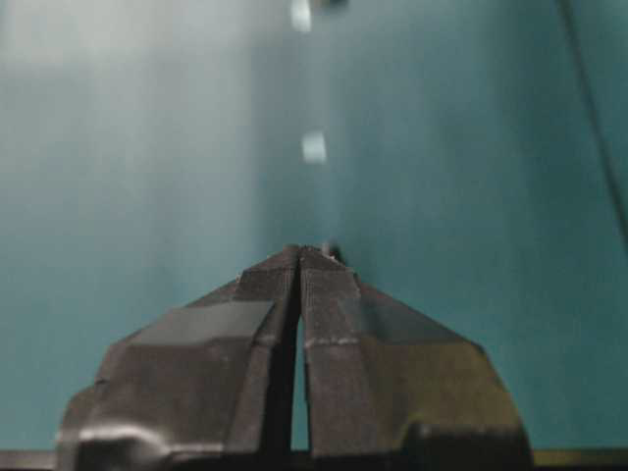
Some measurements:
- sensor-to-point (560, 54) distance: 34 cm.
- point (381, 180) depth (from camera): 33 cm.
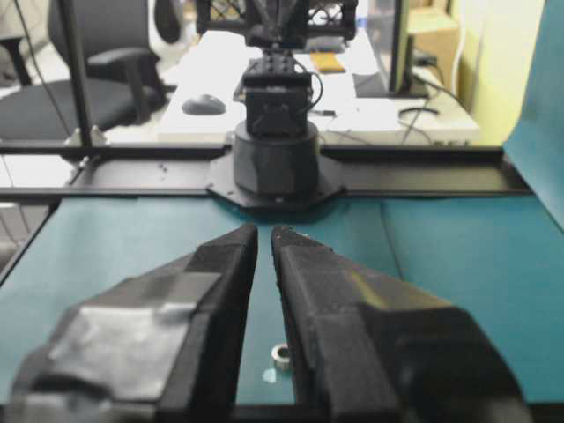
- sensor-to-washer at (280, 355) distance: 53 cm.
- point (345, 285) depth (from camera): 10 cm.
